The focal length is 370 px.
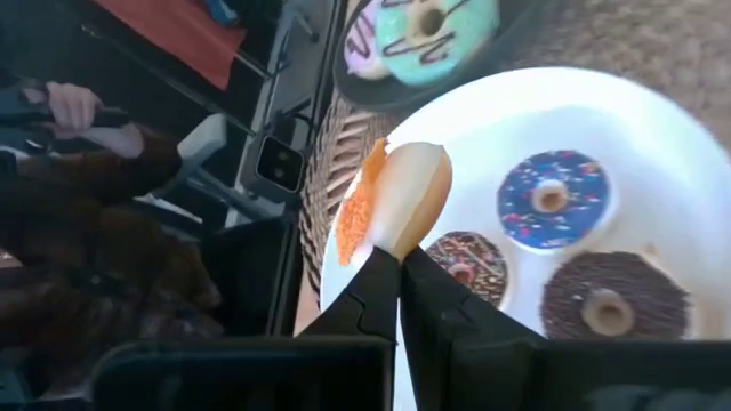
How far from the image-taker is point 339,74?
31.9 centimetres

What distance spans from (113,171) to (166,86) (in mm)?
2332

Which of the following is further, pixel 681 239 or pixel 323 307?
pixel 323 307

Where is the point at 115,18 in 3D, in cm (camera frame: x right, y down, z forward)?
(-166.7, -123.7, 245.4)

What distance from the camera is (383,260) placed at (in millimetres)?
90

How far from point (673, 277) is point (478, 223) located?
0.088 metres

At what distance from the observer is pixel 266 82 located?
2.913m

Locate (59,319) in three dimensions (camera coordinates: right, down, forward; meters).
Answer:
(-0.414, 0.156, 0.498)

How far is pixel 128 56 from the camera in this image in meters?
2.488

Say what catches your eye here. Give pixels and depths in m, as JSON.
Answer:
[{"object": "orange donut", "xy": [393, 200], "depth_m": 0.109}]

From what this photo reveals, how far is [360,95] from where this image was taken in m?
0.290

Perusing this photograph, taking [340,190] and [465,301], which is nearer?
[465,301]

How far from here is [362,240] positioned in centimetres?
10.7

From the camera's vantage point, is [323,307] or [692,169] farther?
[323,307]

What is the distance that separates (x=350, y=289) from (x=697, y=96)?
180 millimetres

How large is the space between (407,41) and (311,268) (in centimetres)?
17.3

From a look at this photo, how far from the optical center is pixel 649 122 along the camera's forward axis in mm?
151

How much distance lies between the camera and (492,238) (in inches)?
7.38
